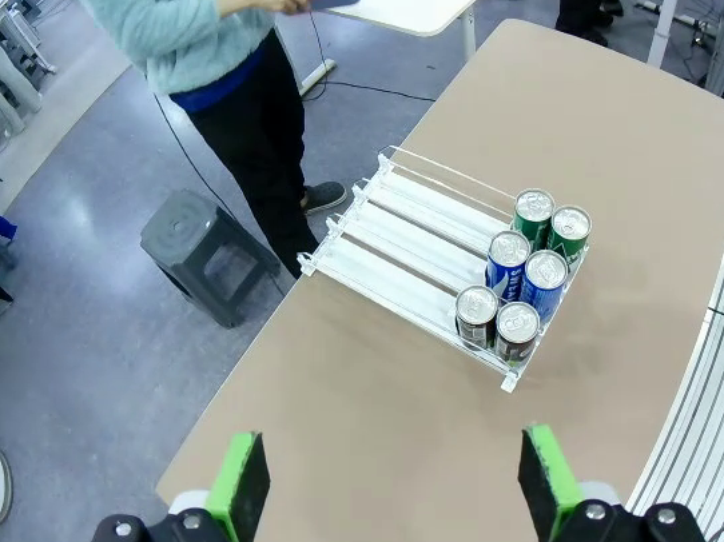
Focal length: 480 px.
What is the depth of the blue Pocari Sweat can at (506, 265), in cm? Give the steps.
Physical span ≈ 4.6 cm
Edges: (488, 261), (524, 269)
Span in pixels = √((524 − 488)² + (269 − 261)²) = 37 px
Depth = focal length × physical span / span in pixels = 480 × 4.6 / 37 = 59.7 cm
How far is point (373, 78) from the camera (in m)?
2.218
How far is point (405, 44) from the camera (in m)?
2.296
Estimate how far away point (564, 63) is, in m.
0.880
